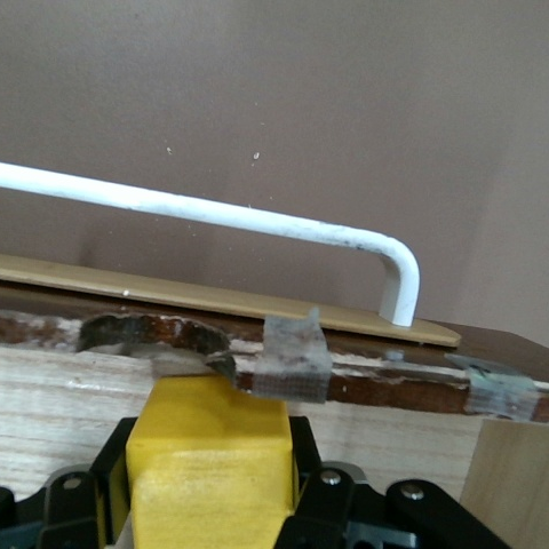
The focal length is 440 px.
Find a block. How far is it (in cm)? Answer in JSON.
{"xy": [208, 467], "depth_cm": 12.6}
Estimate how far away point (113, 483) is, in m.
0.124
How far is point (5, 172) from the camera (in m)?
0.127
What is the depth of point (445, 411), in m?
0.121
